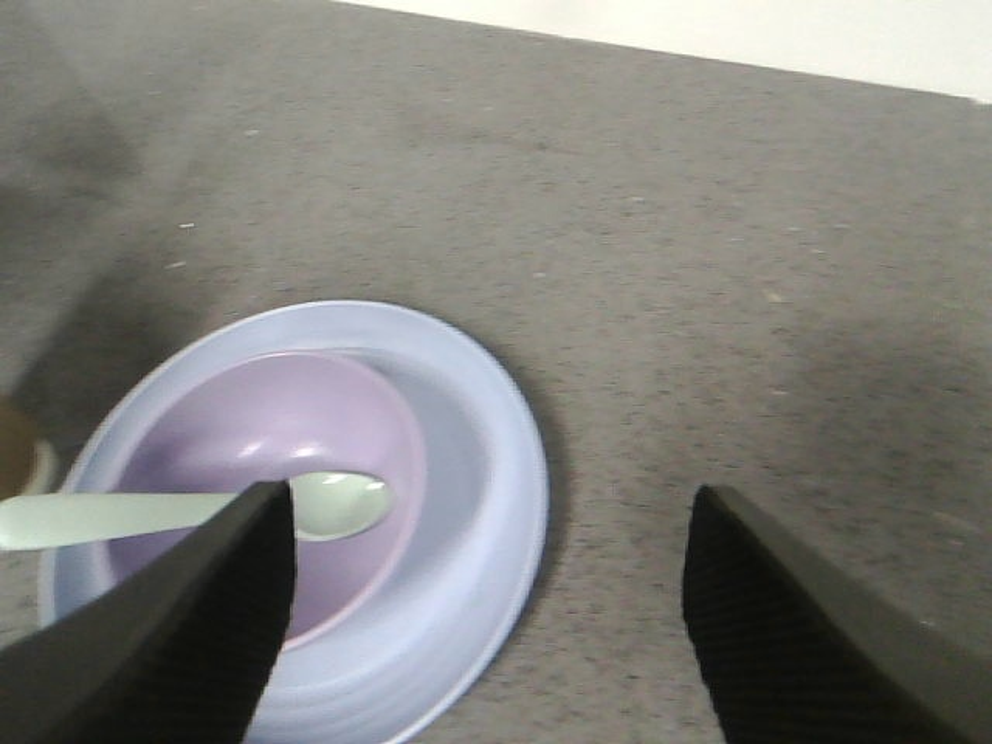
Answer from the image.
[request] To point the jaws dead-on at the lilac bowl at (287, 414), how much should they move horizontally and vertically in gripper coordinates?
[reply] Left by 100mm, down by 96mm.
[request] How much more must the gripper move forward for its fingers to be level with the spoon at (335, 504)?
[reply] ~206mm.
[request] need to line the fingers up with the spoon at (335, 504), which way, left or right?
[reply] Left.
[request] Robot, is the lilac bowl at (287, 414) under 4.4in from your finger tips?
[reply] No.
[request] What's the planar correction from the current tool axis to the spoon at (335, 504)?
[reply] Left by 73mm, down by 127mm.
